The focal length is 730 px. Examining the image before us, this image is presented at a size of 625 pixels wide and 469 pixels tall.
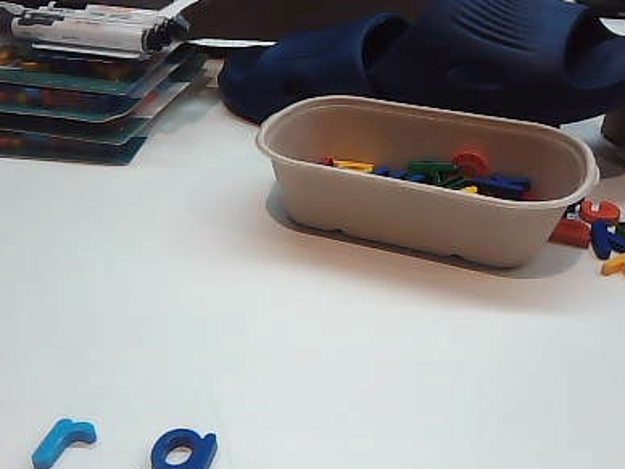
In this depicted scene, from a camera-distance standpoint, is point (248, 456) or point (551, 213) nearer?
point (248, 456)

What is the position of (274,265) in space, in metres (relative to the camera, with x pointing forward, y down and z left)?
(0.404, 0.017, 0.021)

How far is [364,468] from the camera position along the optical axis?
27.9 centimetres

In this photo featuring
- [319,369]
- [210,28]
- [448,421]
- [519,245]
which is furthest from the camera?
[210,28]

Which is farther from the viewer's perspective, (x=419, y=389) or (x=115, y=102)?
(x=115, y=102)

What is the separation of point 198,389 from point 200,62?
393mm

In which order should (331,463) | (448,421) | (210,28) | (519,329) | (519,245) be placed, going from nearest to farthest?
(331,463) < (448,421) < (519,329) < (519,245) < (210,28)

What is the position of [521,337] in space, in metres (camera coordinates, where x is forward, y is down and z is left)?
(0.354, 0.050, -0.101)

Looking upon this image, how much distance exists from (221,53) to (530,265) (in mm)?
403

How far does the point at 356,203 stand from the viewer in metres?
0.41

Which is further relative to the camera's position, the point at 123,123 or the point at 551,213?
the point at 123,123

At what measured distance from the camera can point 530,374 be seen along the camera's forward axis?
331mm

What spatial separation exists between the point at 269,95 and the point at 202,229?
17.0 cm

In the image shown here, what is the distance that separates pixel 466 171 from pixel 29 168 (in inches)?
11.43

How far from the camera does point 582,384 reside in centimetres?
32.6

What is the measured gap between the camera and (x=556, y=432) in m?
0.30

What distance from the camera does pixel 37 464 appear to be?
271 millimetres

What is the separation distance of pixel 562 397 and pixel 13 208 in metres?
0.33

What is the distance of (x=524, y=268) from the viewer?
1.339 feet

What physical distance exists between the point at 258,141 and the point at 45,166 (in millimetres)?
170

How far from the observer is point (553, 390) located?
32.2 centimetres

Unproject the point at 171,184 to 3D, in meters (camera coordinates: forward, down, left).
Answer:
(0.484, -0.033, 0.093)

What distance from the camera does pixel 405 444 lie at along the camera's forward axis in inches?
11.46
